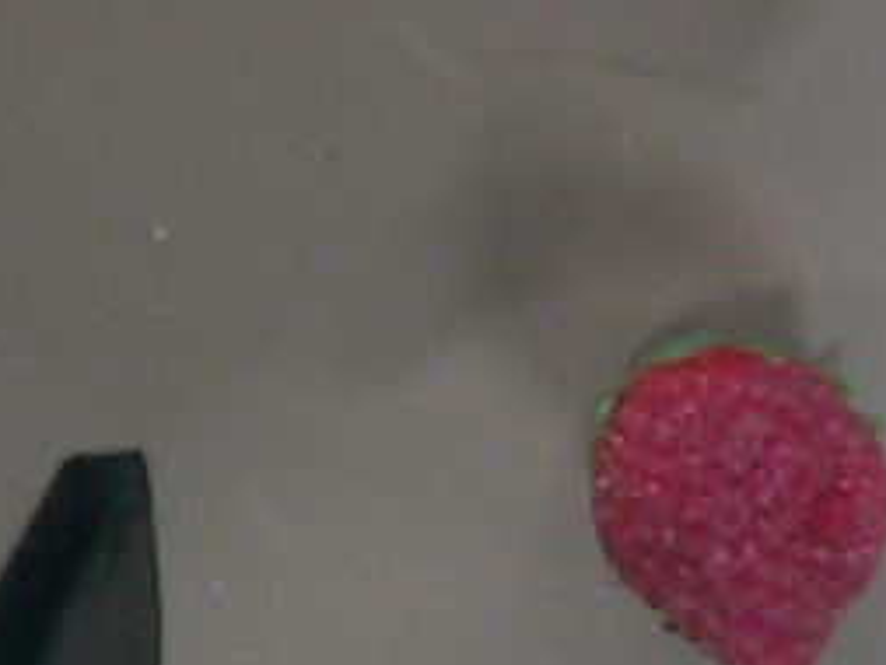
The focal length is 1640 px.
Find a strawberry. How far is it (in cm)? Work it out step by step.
Position in the image: (744, 488)
Edges: (612, 405), (867, 583)
Size in the image = sqrt((867 - 612)^2 + (583 - 405)^2) = 311 px
Actual size ≈ 3.1 cm
Depth = focal length * actual size / size in the image = 1640 * 3.1 / 311 = 16.3 cm
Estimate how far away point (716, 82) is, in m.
0.163
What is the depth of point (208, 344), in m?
0.177
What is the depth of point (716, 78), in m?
0.163
